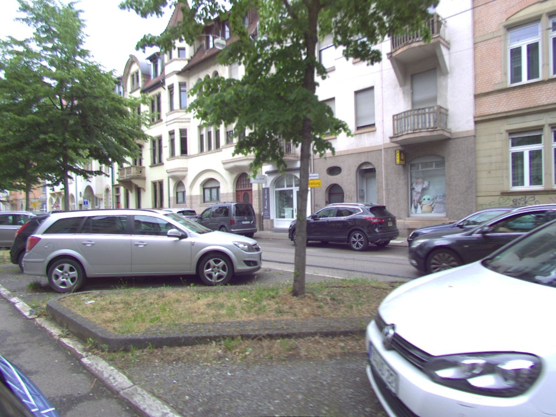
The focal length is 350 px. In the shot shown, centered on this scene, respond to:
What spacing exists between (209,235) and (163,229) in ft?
2.73

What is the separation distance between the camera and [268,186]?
67.7ft

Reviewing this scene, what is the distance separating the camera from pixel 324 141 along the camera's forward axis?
15.2 feet

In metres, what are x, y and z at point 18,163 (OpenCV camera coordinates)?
(-12.59, -2.13, 17.48)

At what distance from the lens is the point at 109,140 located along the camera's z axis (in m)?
12.5

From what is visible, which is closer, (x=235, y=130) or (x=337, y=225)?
(x=235, y=130)

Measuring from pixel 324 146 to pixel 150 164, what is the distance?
2966cm

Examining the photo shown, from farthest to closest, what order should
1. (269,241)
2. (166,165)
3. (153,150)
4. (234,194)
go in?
(153,150), (166,165), (234,194), (269,241)

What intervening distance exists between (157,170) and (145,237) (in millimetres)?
25985

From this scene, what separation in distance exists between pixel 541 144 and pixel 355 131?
34.1 feet

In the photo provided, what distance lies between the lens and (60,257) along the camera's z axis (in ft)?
21.0

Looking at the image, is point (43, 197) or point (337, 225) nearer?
point (337, 225)

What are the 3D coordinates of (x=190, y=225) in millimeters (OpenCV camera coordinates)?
(-1696, 325, 6815)

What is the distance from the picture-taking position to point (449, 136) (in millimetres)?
13316

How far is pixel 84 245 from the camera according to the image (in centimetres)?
639

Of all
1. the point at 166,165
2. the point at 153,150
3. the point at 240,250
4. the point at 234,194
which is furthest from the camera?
the point at 153,150

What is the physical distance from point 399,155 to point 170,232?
10.9m

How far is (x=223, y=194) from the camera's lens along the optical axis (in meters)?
24.1

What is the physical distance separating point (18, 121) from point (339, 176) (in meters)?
12.7

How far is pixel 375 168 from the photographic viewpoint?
744 inches

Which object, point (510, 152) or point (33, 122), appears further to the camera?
point (510, 152)

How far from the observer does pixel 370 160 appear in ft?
52.5

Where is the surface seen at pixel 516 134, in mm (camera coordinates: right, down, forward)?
(8578, -2579, 12072)
